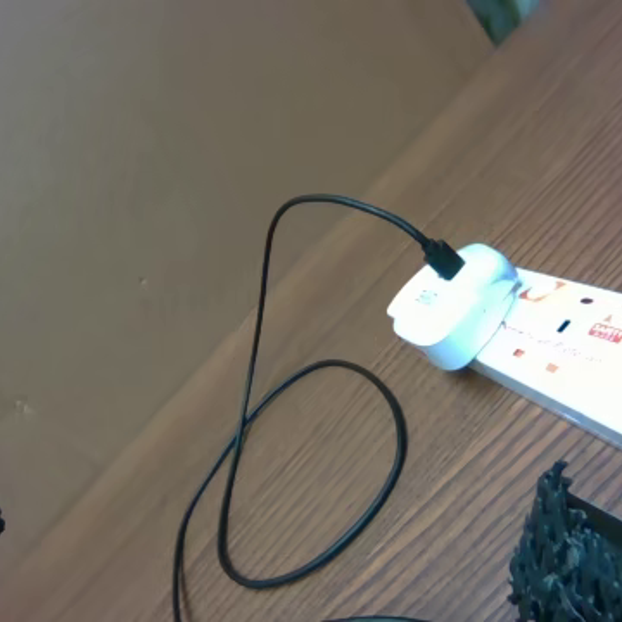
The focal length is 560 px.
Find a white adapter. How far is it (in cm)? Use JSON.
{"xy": [450, 310], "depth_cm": 29.9}
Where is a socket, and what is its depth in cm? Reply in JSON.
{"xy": [617, 353], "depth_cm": 24.2}
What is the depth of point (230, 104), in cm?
58.9
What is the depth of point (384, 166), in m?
0.65
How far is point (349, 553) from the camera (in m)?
0.31
